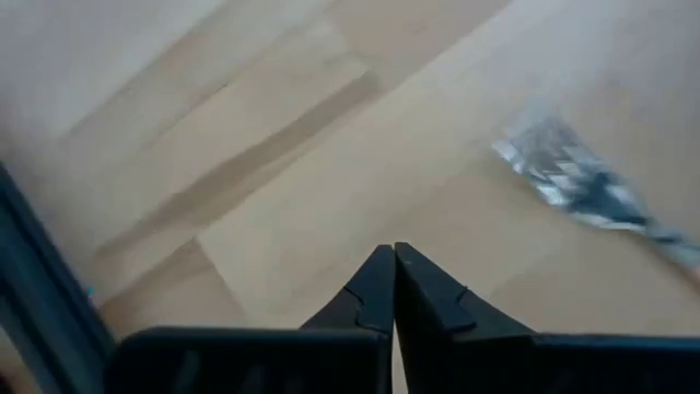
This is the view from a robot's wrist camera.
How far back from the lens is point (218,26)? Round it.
It's 6 in away.
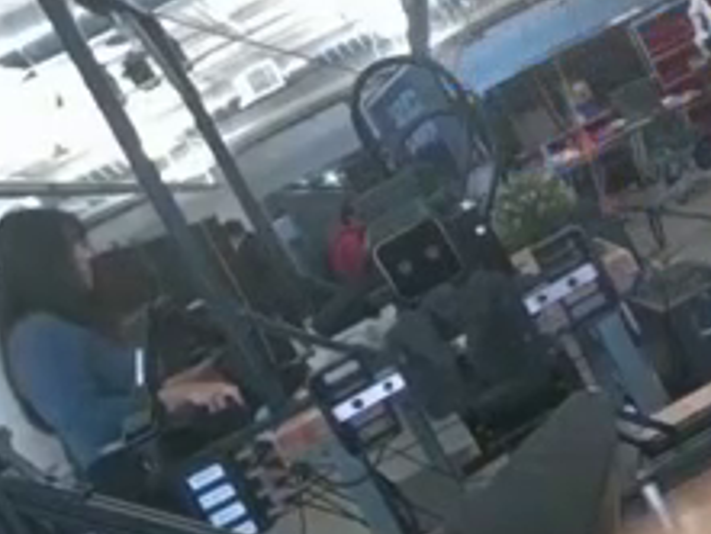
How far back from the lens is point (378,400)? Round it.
It's 27 in away.
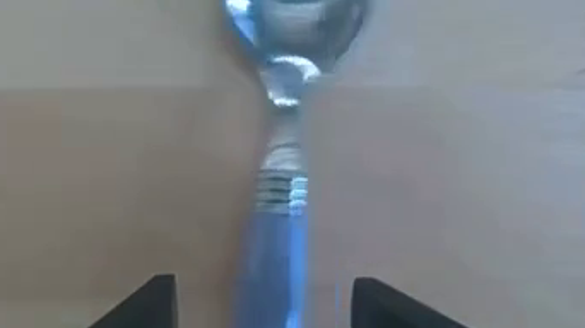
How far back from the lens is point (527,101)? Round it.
It's 6 in away.
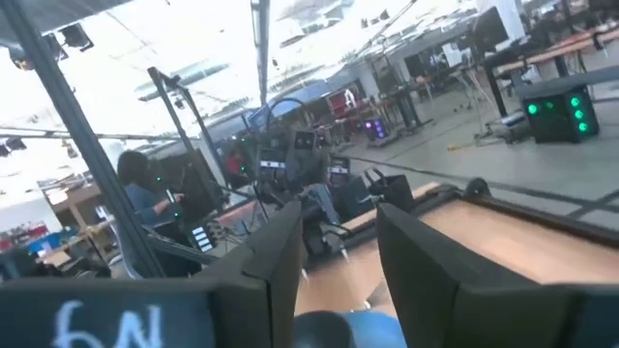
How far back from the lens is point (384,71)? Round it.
It's 176 in away.
